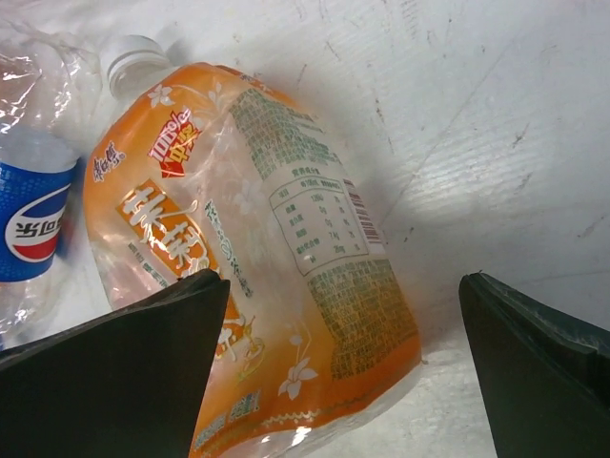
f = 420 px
1. How far left/right must the TCP travel to sit in line with the bottle at [12, 162]?
left: 16.9 centimetres
2. From the fingertips, how far forward (along the gripper axis) is the bottle at [12, 162]?
7.7 centimetres
